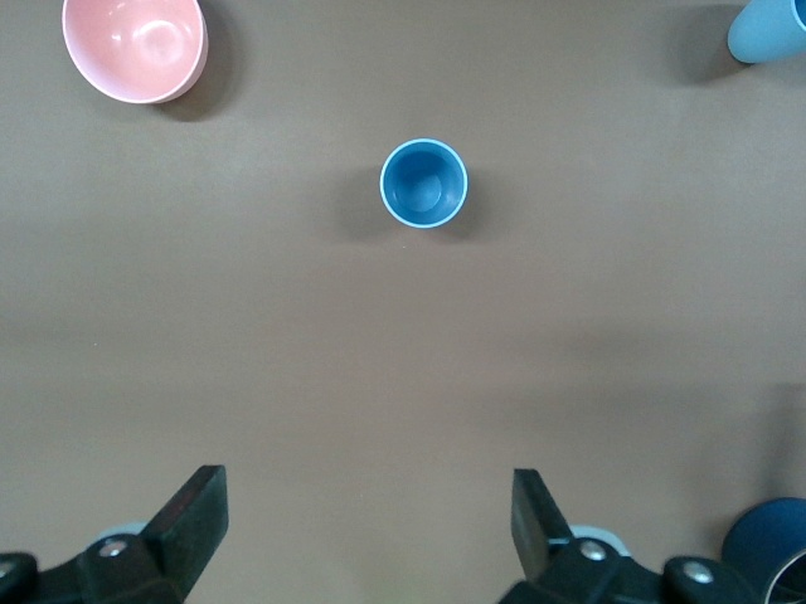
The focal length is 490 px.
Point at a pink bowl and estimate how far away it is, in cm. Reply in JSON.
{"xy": [139, 49], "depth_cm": 50.7}
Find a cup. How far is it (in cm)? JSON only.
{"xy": [423, 175], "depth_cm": 53.2}
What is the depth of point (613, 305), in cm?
55.9
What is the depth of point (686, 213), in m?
0.54
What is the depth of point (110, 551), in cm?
10.3
